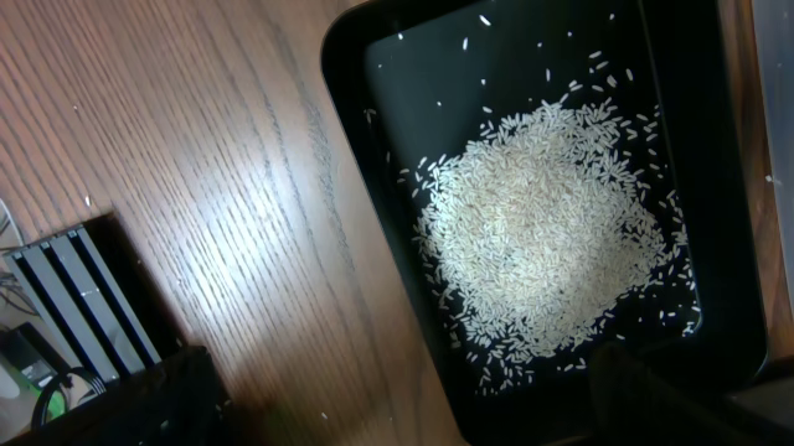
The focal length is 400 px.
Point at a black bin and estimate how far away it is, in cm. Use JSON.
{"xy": [386, 186], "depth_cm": 24.7}
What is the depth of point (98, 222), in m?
0.255
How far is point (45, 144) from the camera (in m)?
0.250
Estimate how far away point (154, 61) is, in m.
0.236
